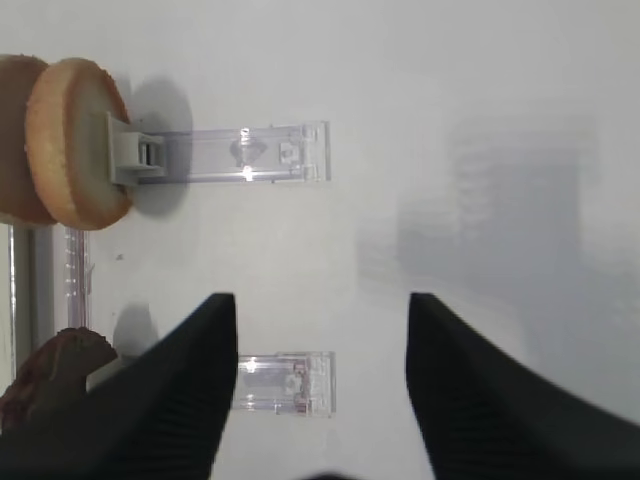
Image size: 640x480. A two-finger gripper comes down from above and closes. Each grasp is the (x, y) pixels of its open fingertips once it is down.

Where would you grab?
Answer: [[44, 230], [133, 191]]

